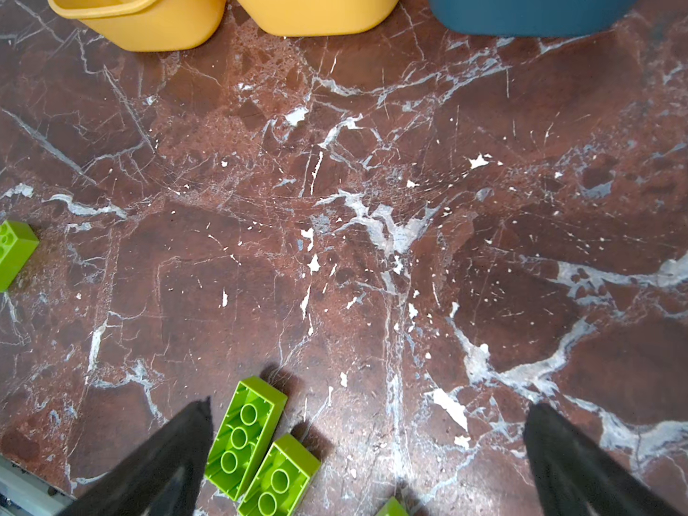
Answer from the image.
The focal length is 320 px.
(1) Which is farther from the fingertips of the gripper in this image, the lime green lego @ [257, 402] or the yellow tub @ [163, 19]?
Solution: The yellow tub.
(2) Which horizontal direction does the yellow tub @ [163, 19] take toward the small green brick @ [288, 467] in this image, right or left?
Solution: Right.
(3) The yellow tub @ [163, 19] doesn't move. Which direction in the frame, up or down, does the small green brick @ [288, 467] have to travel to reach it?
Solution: Up.
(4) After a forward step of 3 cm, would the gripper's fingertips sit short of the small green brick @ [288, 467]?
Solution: Yes.
